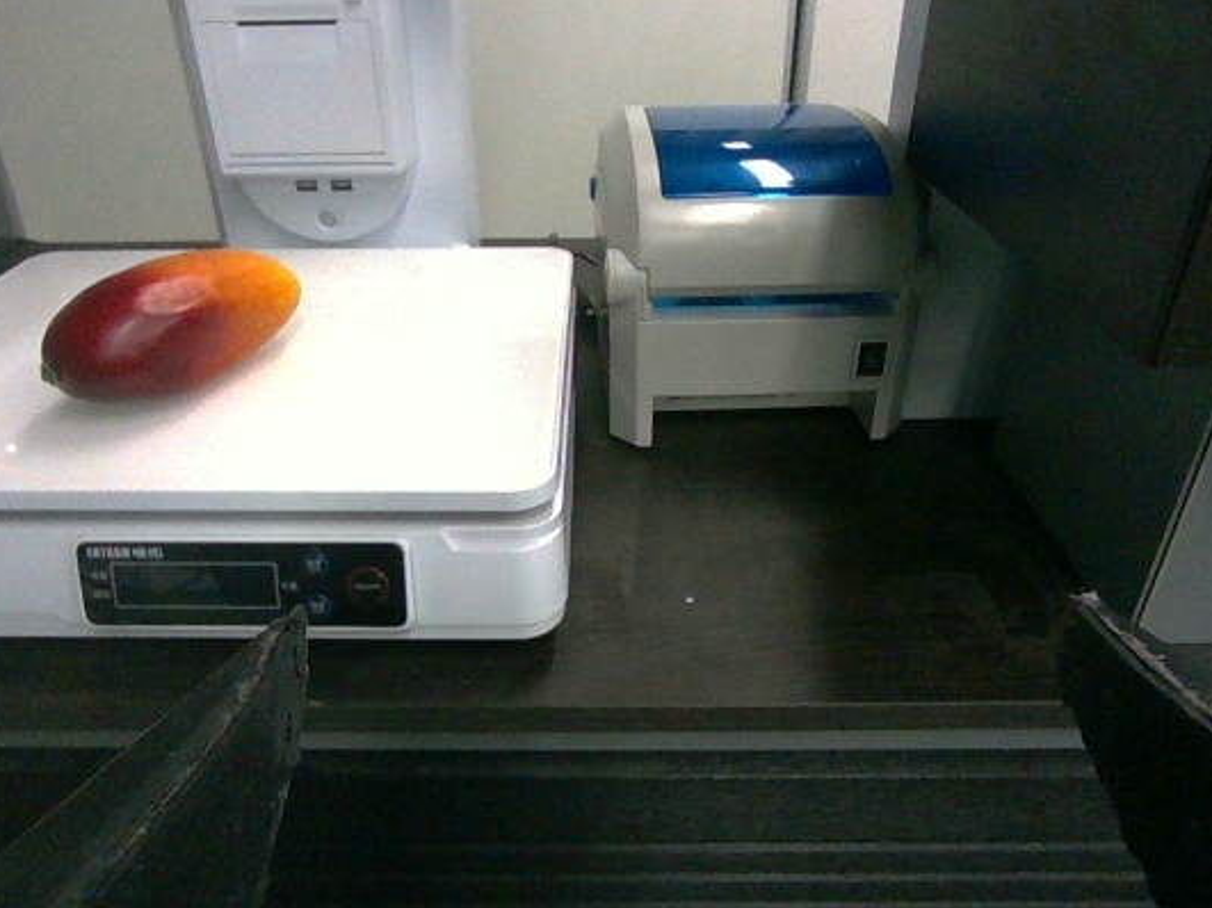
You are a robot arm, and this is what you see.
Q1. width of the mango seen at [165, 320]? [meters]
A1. 0.061 meters

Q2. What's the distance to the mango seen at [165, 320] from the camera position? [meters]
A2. 0.390 meters

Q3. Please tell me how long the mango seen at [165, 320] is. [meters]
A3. 0.115 meters

